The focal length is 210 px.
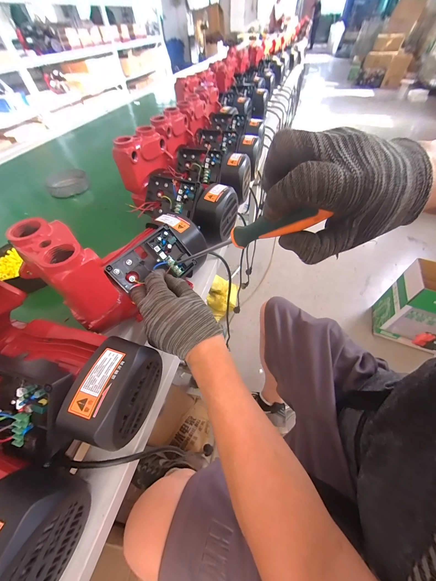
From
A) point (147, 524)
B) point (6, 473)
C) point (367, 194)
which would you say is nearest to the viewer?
point (367, 194)

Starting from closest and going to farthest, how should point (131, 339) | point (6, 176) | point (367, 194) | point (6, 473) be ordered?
point (367, 194) → point (6, 473) → point (131, 339) → point (6, 176)

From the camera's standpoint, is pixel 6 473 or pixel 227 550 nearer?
pixel 6 473

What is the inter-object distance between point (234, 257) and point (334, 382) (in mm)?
992

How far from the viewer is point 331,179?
132mm

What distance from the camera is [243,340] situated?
45.81 inches

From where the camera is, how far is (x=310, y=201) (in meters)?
0.137

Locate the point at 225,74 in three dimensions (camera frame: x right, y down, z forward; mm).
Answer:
(36, -979, 956)

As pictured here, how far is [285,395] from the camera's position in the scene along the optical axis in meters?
0.523

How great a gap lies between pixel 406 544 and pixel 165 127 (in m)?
0.741

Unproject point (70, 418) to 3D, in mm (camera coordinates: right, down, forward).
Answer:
(-147, 128, 211)

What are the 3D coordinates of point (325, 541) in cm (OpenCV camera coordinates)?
(10.3, 24.1, 20.2)

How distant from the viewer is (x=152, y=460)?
0.691 m

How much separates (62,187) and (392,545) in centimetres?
98.4

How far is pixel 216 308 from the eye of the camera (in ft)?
3.906

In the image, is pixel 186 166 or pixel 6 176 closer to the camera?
pixel 186 166

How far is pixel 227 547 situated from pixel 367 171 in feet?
1.437

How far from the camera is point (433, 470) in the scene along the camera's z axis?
0.207 metres

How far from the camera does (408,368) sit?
1.032 meters

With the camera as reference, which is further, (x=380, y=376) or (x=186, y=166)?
(x=186, y=166)

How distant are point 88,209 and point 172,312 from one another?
0.685m

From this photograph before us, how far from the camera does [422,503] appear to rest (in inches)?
7.97

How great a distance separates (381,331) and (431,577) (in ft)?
3.793
